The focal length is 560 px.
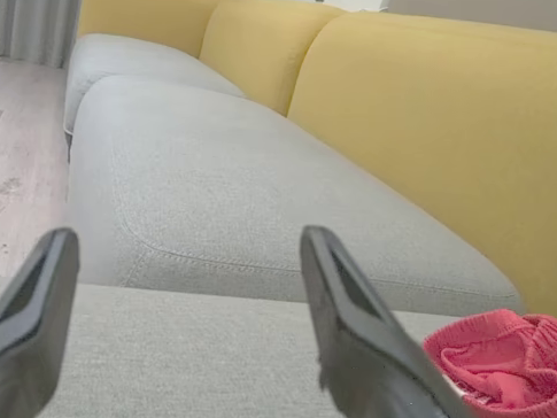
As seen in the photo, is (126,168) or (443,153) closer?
(126,168)

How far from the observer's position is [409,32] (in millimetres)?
1280

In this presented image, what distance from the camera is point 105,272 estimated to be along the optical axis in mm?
601

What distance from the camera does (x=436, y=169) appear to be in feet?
3.479

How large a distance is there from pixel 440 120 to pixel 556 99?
0.768 feet

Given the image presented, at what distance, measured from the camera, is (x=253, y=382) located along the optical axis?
1.079 ft

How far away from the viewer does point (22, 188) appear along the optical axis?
4.700ft

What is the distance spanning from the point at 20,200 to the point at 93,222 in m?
0.787

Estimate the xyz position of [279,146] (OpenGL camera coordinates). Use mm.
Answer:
(0, 117, -1062)

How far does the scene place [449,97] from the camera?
106.8cm

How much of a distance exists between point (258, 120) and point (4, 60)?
96.78 inches

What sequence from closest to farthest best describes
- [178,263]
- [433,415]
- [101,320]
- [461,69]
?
[433,415] < [101,320] < [178,263] < [461,69]

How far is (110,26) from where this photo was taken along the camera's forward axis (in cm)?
256.8

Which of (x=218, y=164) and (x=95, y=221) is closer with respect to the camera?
(x=95, y=221)

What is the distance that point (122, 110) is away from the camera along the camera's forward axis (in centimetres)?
107.6

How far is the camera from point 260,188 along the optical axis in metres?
0.767

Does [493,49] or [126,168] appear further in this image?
[493,49]

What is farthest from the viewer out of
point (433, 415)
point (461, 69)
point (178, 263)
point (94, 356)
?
point (461, 69)

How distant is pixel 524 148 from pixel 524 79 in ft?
0.387

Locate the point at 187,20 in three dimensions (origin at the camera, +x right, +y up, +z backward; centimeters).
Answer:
(-43.2, 90.4, -264.1)

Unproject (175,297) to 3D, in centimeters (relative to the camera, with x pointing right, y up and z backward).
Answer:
(-7.6, -6.6, -40.9)

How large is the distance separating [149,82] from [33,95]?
1.337 m

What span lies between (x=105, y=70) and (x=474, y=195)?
112.9cm
